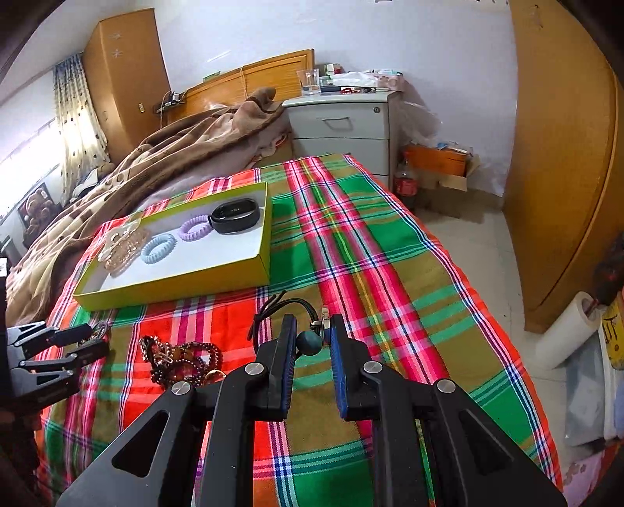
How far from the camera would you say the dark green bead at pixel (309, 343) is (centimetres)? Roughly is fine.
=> 12 cm.
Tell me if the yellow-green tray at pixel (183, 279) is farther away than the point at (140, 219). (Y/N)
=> N.
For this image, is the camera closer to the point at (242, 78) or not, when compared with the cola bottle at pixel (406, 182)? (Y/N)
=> N.
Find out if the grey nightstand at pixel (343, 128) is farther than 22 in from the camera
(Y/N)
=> Y.
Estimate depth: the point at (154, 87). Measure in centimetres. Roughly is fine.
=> 133 cm.
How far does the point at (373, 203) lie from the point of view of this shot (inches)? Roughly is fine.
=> 11 in.
